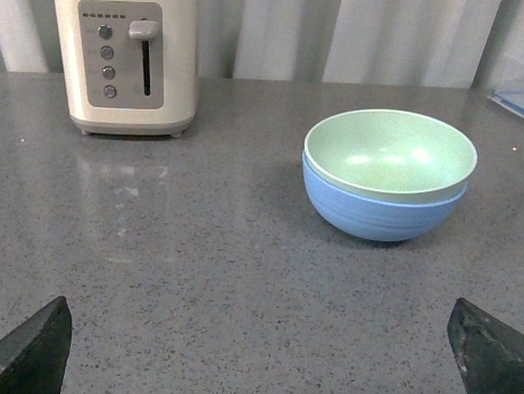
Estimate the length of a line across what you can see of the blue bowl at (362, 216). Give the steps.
Actual size ≈ 10.9 cm
Edges: (307, 191), (445, 218)
Size in pixels = √((445 − 307)² + (218 − 191)²) = 141 px
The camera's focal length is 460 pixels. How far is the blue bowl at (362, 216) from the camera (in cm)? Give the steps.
Depth = focal length × actual size / size in pixels = 460 × 10.9 / 141 = 35.6 cm
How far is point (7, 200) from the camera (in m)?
0.421
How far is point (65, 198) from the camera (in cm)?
42.8
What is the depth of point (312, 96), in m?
0.719
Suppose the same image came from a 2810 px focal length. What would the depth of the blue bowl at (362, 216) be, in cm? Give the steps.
Depth = focal length × actual size / size in pixels = 2810 × 10.9 / 141 = 217.2 cm
